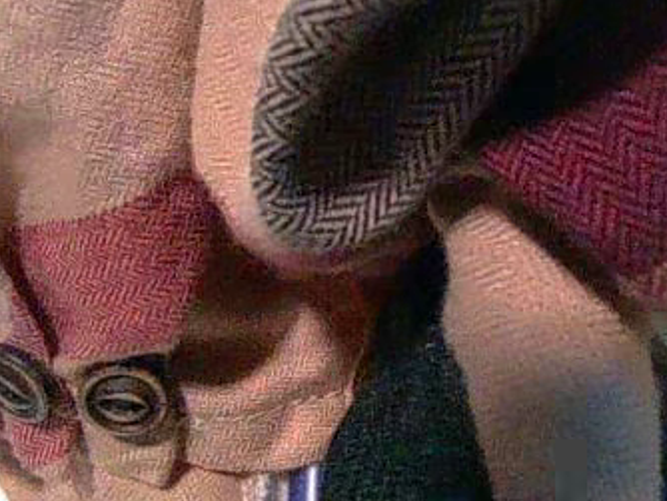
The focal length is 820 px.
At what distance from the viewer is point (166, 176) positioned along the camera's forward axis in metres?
0.081

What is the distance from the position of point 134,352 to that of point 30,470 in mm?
37

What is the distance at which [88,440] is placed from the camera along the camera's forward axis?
0.105 meters

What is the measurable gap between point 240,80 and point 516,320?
30 millimetres

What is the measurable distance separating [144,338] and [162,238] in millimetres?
13

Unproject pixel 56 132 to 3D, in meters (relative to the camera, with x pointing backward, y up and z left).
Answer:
(-0.082, 0.011, 0.026)

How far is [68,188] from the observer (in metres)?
0.086

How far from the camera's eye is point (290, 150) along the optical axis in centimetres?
6.1

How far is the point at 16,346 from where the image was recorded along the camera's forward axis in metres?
0.102

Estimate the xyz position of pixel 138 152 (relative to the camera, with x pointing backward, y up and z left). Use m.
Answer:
(-0.080, 0.009, 0.018)

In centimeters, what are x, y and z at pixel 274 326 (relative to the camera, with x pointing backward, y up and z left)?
(-9.2, -0.8, 0.6)

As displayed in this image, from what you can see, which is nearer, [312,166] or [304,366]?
[312,166]

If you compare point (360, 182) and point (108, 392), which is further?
point (108, 392)

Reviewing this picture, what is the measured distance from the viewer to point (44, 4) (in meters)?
0.075

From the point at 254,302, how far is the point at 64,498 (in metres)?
0.045

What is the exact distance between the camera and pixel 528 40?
0.055 meters

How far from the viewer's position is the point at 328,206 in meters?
0.063

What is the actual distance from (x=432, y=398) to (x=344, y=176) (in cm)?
1.8

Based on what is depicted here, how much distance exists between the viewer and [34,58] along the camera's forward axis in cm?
7.8

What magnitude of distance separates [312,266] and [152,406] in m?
0.036

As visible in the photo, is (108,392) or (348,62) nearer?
(348,62)
